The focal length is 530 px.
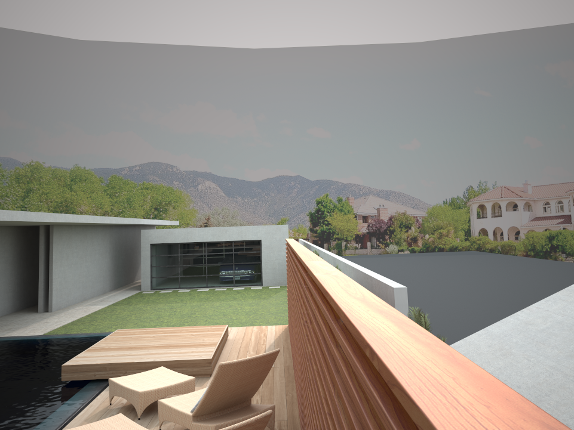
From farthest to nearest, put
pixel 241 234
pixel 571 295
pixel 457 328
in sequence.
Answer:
1. pixel 241 234
2. pixel 457 328
3. pixel 571 295

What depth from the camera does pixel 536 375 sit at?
839 centimetres

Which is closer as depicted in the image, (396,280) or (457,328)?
(457,328)

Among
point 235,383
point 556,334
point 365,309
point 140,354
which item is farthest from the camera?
point 556,334

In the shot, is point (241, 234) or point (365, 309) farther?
point (241, 234)

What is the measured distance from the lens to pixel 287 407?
6.04 meters

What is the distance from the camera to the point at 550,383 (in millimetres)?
7951

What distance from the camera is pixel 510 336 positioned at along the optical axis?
1028cm

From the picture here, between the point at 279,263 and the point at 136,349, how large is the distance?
657 inches

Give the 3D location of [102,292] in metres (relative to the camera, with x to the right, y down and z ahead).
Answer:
(-8.13, 3.40, 23.75)

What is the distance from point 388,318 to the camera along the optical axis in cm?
136

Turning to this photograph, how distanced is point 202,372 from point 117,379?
4.27 ft

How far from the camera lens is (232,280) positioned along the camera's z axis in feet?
81.3

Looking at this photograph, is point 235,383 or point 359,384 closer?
point 359,384

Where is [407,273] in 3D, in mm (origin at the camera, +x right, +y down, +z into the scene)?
(7562, 3650, 33431)

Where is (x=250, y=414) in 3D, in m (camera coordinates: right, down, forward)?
(-0.33, 1.83, 5.03)

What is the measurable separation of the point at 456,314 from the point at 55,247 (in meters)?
14.0

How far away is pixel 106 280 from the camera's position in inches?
955

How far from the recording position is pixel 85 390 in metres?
6.98

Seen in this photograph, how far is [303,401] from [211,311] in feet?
43.3

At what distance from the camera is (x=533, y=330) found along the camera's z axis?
10.1 meters

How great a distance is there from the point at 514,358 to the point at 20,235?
55.5ft

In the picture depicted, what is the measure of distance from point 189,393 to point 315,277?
3715 mm
